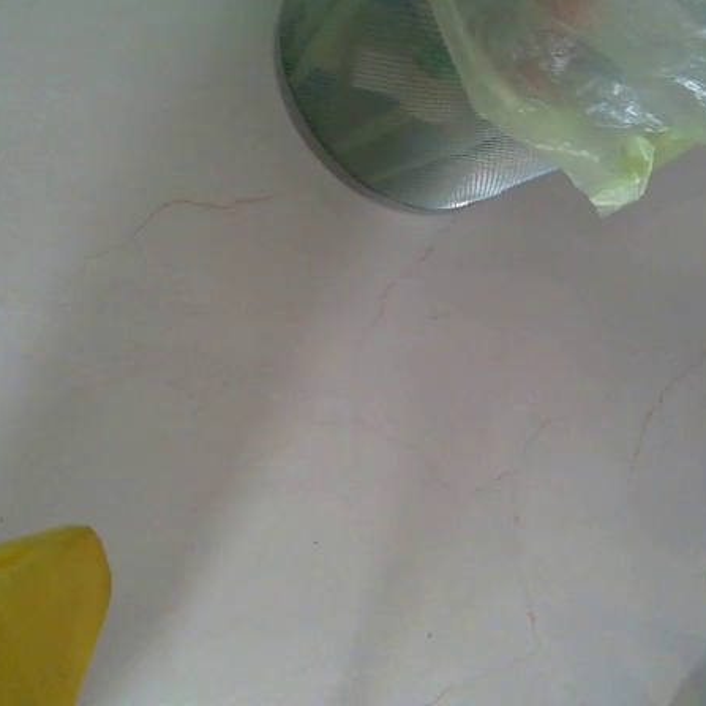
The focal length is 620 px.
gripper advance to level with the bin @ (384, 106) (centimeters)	29.0
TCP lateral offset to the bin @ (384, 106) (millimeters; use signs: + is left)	13
